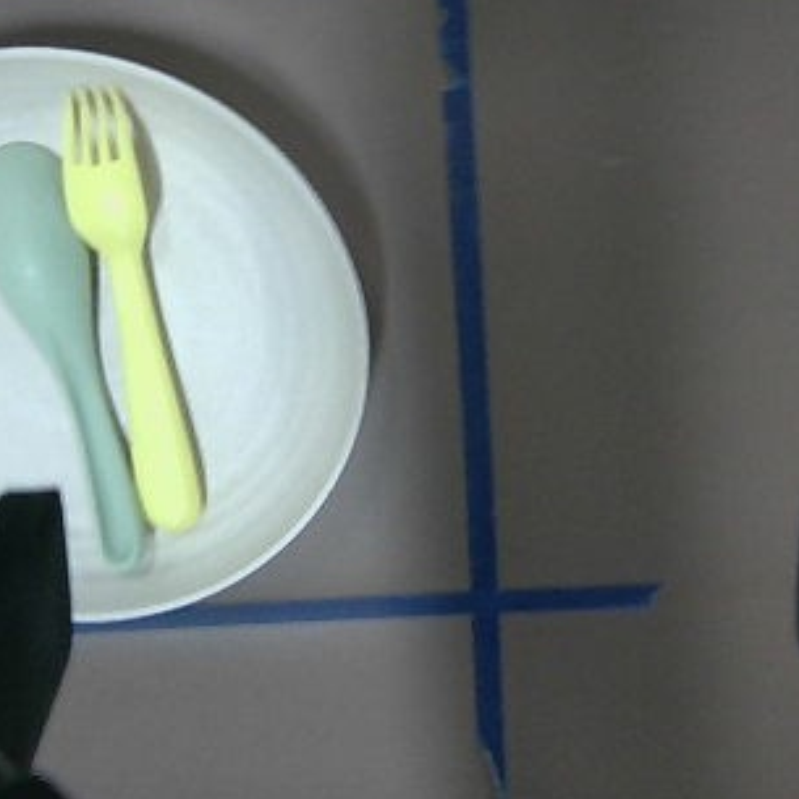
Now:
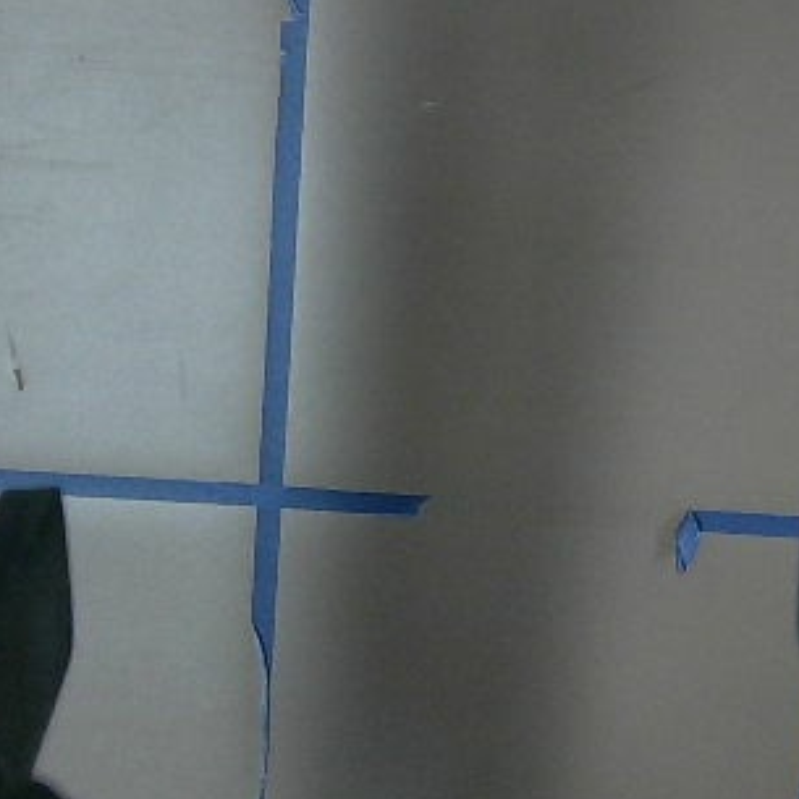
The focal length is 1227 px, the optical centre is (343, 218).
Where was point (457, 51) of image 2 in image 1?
[637, 96]
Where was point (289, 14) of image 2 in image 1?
[449, 81]
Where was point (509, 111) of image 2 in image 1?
[700, 154]
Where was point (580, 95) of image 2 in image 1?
[778, 127]
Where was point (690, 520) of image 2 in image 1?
out of view
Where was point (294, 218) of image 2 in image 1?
[472, 299]
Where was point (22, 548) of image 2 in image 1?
on the gripper
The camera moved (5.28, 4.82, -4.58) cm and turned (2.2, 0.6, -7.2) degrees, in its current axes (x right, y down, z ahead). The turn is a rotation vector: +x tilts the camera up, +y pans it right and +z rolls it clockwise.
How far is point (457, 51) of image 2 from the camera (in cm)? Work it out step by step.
Same point in image 1: (637, 96)
Lens distortion: small
With the camera's turn undone = (637, 96) rotated by (-2.2, -0.6, 7.2) degrees = (633, 180)
Parallax in x = 633 - 457 = 176 px
Pixels from centre = 633 - 343 = 290 px
Depth = (focal length * move right - pixels from centre * move ahead) / parallax = (1227 * 5.28 - 290 * (-4.58)) / 176 = (6478.56 - (-1328.2)) / 176 = 7806.76 / 176 = 44.4 cm
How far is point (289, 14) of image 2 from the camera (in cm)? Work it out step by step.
Same point in image 1: (449, 81)
Lens distortion: small
With the camera's turn undone = (449, 81) rotated by (-2.2, -0.6, 7.2) degrees = (449, 142)
Parallax in x = 449 - 289 = 160 px
Pixels from centre = 449 - 343 = 106 px
Depth = (focal length * move right - pixels from centre * move ahead) / parallax = (1227 * 5.28 - 106 * (-4.58)) / 160 = (6478.56 - (-485.48)) / 160 = 6964.04 / 160 = 43.5 cm
